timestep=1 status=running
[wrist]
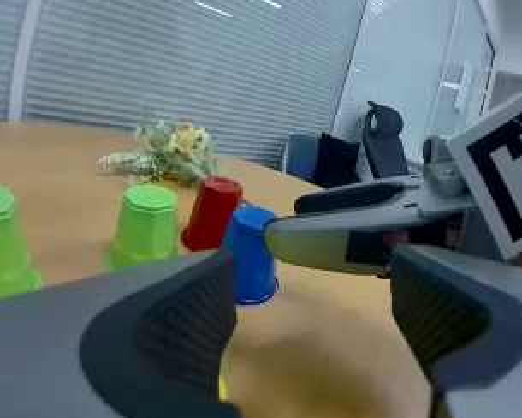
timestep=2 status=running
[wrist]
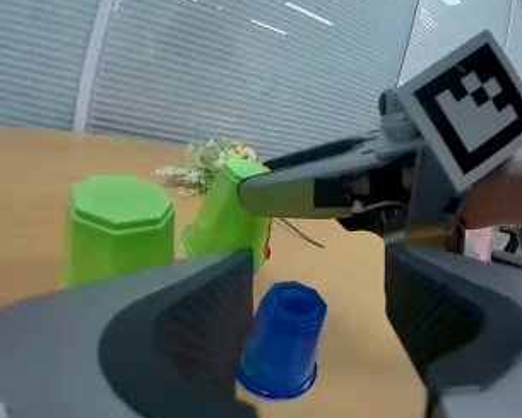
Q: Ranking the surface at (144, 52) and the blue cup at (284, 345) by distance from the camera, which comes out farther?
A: My answer is the surface at (144, 52).
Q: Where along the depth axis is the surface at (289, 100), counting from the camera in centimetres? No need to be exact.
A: Estimated at 81 cm.
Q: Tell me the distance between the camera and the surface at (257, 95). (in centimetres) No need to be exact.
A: The depth is 77 cm.
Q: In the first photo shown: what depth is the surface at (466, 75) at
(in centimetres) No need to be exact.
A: Maybe 168 cm.
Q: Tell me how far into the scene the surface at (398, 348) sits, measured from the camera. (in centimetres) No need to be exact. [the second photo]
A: The depth is 25 cm.
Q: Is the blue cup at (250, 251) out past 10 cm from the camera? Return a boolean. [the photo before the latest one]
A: true
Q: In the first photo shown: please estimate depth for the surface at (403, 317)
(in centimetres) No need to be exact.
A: It's 9 cm away.
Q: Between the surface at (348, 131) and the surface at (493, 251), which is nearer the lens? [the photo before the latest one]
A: The surface at (493, 251) sits closer.
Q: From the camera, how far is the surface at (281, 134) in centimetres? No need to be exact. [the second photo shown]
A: 86 cm, roughly.
